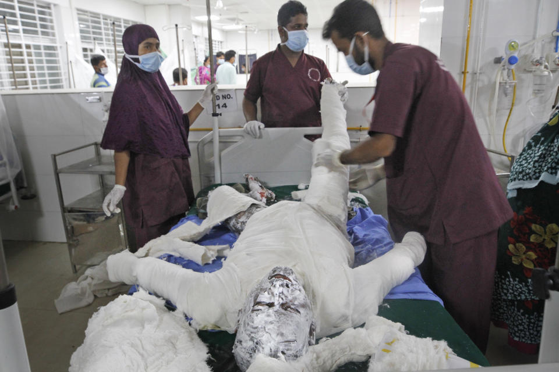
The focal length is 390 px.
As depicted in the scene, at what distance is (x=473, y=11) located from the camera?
9.53ft

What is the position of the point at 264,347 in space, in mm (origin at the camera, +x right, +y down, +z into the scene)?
(-39, 421, 1018)

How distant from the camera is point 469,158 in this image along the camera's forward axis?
4.91 ft

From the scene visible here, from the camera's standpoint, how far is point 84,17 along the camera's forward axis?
6.46 meters

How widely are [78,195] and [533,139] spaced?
362 cm

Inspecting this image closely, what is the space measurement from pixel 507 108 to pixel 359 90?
117 cm

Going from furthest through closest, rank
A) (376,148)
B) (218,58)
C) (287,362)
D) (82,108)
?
(218,58)
(82,108)
(376,148)
(287,362)

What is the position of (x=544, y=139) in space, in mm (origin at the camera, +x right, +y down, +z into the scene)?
(1181, -207, 1751)

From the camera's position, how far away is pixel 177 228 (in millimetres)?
2039

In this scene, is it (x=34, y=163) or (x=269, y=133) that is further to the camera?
(x=34, y=163)

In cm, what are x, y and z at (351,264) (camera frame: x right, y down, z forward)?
(30, 32, 161)

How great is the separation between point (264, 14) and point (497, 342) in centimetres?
814

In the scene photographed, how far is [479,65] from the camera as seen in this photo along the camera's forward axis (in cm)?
302

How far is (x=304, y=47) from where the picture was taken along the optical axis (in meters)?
2.69

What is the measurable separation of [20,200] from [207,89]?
93.2 inches

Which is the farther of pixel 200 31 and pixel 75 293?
pixel 200 31

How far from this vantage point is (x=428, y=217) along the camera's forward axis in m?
1.66

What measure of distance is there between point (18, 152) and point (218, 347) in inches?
130

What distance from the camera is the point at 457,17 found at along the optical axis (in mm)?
2934

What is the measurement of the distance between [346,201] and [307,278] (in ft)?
1.96

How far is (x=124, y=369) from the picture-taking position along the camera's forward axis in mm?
998

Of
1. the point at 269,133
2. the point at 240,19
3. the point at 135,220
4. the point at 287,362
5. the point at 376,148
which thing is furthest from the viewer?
the point at 240,19

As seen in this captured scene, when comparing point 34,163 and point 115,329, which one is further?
point 34,163
